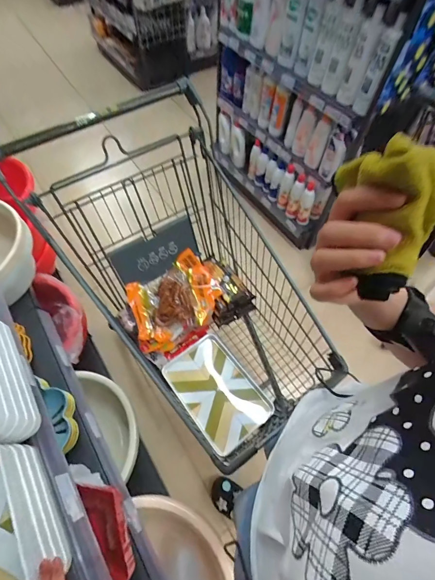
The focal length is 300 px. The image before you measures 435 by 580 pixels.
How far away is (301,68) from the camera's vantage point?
3.918ft

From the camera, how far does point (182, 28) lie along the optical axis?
2.200 meters

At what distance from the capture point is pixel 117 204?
775 millimetres

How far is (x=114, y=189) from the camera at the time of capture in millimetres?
750

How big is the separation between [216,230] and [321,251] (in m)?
0.802

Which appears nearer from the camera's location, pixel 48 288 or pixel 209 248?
pixel 209 248

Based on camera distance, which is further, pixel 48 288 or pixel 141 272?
pixel 48 288

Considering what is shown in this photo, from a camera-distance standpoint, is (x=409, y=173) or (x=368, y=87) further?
(x=368, y=87)

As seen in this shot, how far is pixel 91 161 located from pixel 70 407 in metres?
1.561

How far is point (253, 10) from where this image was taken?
1.156 metres

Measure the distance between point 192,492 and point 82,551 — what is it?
760 mm

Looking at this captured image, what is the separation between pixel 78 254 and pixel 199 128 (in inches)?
18.48

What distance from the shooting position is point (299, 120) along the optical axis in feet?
4.299

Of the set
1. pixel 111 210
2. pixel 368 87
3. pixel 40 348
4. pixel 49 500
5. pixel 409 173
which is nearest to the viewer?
pixel 409 173

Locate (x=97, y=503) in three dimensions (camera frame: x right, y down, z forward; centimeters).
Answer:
(-26.3, 47.1, 65.6)

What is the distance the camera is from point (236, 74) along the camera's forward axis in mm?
1463

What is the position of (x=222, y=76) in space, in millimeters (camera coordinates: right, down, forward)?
(26, -1098, 1530)

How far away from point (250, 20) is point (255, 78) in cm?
22.3

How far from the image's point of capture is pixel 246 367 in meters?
0.926

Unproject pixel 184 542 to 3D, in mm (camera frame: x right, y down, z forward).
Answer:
(-95, 730, 863)

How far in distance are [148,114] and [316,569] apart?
0.976m

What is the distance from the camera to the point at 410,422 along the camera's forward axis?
23.7 centimetres

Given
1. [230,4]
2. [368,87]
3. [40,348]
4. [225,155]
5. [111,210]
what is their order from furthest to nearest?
[225,155] → [230,4] → [368,87] → [40,348] → [111,210]
